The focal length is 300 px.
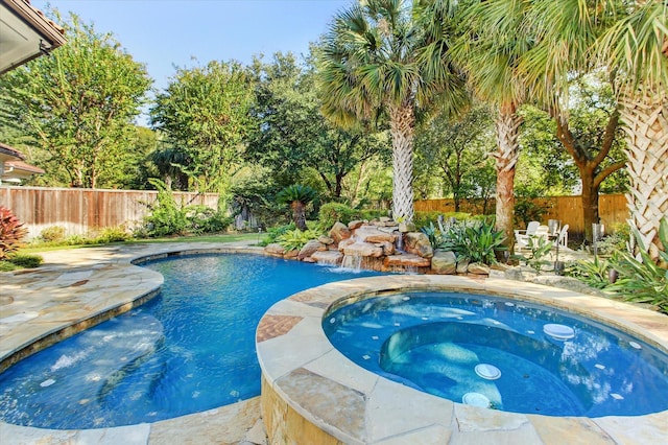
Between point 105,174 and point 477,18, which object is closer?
point 477,18

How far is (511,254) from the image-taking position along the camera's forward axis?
308 inches

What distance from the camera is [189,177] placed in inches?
693

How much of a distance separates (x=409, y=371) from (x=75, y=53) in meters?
18.0

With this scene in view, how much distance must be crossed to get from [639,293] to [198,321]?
22.3 ft

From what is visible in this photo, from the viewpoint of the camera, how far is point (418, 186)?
61.4 ft

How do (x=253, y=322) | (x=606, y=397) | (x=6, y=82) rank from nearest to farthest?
(x=606, y=397)
(x=253, y=322)
(x=6, y=82)

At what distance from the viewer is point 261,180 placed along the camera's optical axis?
1716 cm

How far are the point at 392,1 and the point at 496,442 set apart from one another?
32.5 feet

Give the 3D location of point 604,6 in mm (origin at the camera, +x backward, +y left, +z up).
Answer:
(-3996, -3586, 2854)

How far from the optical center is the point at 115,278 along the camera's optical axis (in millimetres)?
6277

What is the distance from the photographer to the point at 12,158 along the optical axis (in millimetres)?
7855

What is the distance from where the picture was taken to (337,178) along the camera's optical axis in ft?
58.4

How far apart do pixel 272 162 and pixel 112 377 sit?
15.2 metres

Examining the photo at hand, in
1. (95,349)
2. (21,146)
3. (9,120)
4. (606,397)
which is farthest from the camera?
(21,146)

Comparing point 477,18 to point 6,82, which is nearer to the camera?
point 477,18

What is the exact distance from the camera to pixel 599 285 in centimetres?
535

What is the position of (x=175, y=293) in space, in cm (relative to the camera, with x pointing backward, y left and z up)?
(-612, 320, -143)

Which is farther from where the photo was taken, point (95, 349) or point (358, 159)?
point (358, 159)

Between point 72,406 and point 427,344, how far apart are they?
3.76 metres

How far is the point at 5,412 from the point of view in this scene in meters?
2.62

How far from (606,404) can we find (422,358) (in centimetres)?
161

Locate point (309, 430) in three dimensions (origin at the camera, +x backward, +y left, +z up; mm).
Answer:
(-1879, 153, -1296)
